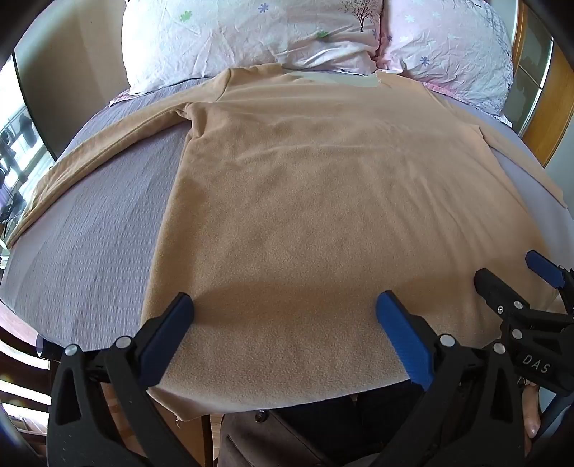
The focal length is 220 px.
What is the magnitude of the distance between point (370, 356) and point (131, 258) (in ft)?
0.51

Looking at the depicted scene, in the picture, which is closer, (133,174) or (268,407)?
(268,407)

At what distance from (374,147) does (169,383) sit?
21.7cm

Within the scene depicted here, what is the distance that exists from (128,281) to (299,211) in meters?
0.12

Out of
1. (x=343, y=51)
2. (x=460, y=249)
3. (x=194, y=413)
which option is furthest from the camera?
(x=343, y=51)

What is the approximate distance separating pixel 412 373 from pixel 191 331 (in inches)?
3.89

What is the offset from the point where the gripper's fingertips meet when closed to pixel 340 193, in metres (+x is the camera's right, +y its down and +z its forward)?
(0.036, -0.062, 0.007)

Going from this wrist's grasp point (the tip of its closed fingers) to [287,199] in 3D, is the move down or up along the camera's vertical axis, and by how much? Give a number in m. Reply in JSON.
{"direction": "up", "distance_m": 0.057}

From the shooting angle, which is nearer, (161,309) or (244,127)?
(161,309)

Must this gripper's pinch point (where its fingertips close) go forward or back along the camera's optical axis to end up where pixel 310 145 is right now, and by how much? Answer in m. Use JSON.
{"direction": "forward", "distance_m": 0.031}

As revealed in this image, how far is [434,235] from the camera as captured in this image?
12.3 cm

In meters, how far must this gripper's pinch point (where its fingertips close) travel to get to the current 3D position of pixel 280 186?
0.07

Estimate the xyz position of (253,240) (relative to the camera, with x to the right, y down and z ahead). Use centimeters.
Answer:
(-1.7, 0.2, 11.8)

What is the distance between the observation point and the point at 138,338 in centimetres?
6.2

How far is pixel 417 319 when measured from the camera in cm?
7.5

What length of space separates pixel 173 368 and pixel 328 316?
0.265ft

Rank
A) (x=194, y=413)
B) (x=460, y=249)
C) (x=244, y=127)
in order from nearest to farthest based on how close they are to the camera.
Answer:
(x=194, y=413)
(x=460, y=249)
(x=244, y=127)

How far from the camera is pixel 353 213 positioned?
0.425 feet

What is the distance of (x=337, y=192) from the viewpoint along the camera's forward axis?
0.14 meters

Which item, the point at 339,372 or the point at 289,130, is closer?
the point at 339,372

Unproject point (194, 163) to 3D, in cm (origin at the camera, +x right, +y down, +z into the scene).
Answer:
(-6.9, -5.5, 15.0)

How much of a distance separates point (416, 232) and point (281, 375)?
11.4cm

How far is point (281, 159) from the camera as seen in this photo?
0.15 m

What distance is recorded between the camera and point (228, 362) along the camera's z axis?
0.09 meters

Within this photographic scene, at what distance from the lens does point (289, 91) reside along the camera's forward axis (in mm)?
225

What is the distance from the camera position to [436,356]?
2.16 inches

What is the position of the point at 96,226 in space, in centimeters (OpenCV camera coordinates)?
(-16.5, -0.8, 13.9)
